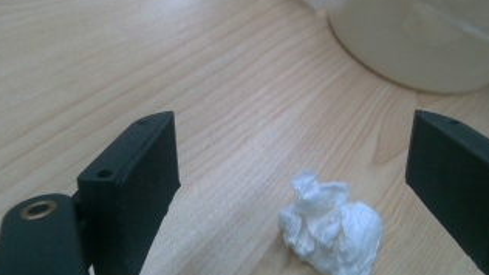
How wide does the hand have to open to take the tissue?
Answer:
0.039 m.
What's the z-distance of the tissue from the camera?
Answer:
0.123 m.
